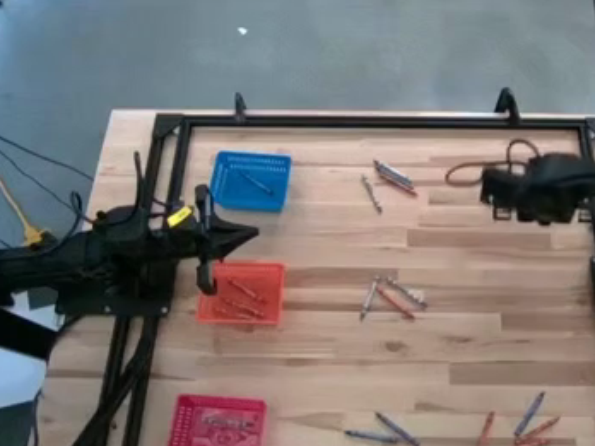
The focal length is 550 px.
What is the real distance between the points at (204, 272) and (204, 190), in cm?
14.5
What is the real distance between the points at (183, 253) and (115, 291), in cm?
17.2
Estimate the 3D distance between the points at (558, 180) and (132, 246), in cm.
63.2
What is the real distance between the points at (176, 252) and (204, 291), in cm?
8.0
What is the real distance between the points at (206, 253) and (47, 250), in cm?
25.3
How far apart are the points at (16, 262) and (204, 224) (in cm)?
29.2
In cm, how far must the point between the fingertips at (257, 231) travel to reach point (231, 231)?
4.1
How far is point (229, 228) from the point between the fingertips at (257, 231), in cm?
4.4
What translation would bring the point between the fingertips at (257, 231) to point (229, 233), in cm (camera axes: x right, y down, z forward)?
-4.5, 0.3, -0.1
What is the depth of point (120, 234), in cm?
78.5
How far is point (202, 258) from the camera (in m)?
0.872
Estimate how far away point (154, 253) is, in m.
0.861
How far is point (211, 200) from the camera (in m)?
0.953
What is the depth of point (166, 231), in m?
0.867
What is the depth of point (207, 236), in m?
0.891
